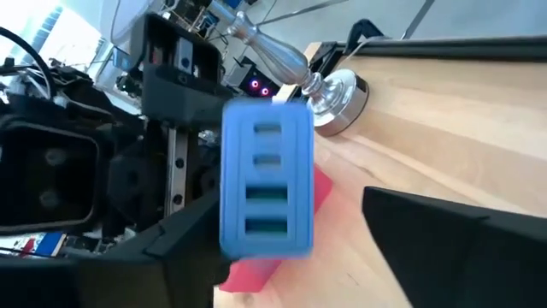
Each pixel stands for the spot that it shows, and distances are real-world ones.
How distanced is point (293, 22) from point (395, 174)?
3784mm

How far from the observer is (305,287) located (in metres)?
0.397

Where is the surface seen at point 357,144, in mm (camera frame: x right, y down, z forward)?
(140, -14, 451)

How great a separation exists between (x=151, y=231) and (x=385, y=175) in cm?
36.2

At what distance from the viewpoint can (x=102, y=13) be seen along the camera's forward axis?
30.8cm

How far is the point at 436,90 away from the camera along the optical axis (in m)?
0.378

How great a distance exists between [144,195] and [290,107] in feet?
0.343

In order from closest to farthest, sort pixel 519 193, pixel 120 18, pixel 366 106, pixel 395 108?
1. pixel 519 193
2. pixel 120 18
3. pixel 395 108
4. pixel 366 106

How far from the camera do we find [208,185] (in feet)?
0.565

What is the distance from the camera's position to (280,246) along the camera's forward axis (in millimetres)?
78

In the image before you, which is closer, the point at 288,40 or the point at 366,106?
the point at 366,106

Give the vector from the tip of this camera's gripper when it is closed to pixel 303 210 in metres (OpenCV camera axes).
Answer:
(-0.002, -0.002, -0.031)

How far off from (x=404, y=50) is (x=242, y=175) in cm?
46.5

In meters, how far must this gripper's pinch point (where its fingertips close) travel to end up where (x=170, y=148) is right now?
0.086

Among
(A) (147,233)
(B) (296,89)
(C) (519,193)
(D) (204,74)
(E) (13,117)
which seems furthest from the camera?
(B) (296,89)

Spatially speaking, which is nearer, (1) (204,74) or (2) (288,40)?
(1) (204,74)

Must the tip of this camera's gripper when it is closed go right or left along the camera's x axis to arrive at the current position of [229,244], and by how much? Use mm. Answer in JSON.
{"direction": "left", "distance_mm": 23}

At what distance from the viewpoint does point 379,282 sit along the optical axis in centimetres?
31.6

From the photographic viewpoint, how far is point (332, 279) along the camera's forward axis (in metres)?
0.369

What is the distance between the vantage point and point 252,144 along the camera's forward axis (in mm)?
79

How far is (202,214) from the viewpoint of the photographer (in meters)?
0.080

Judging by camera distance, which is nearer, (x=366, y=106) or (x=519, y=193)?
(x=519, y=193)

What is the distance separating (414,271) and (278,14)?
15.538 ft

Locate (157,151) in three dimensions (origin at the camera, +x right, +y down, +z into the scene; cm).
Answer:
(-6.3, -0.1, 15.4)

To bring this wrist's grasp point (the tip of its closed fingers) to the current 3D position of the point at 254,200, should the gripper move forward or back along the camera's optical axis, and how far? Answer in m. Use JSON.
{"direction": "back", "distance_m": 0.030}

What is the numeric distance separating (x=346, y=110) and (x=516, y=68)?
22.2 cm

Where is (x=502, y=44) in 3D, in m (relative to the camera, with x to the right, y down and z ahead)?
(0.266, -0.125, 0.318)
